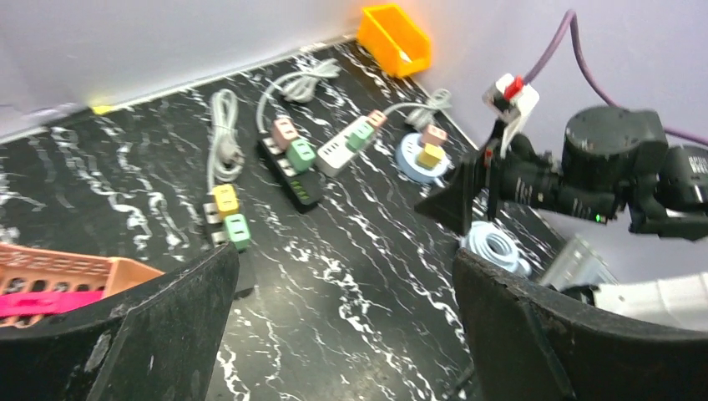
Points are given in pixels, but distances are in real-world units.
I'd like to know the distance between the point at (21, 206) and the point at (308, 383).
approx. 0.464 meters
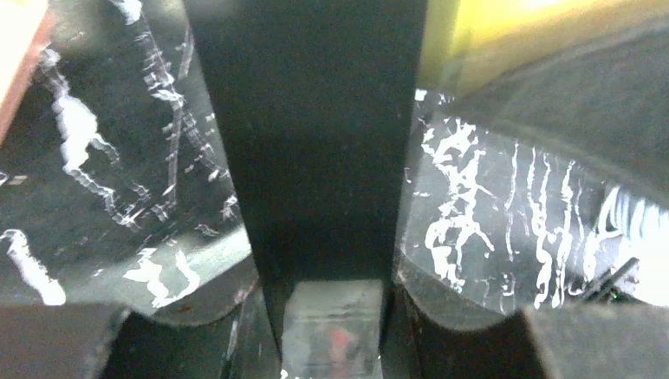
I'd like to know the distance between the point at (196, 275) and the point at (555, 135).
approx. 0.175 meters
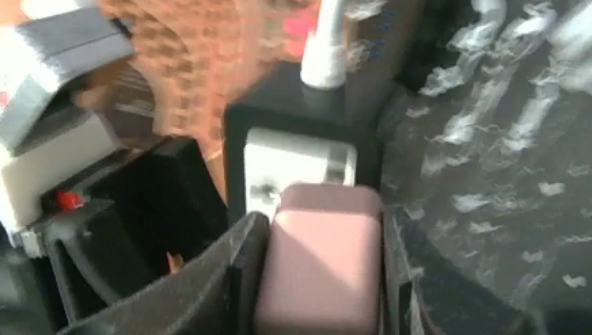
I'd like to know the distance between the point at (556, 133) and the point at (56, 270).
approx. 0.240 meters
